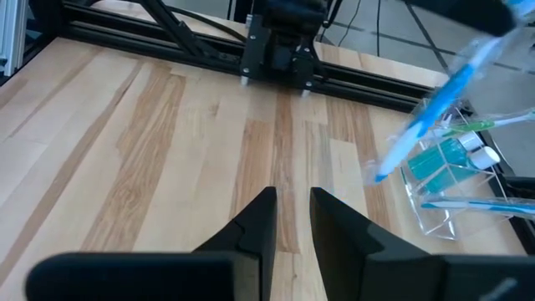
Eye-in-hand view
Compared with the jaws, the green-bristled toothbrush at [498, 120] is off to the right.
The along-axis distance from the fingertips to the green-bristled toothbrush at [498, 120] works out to twenty-five centimetres.
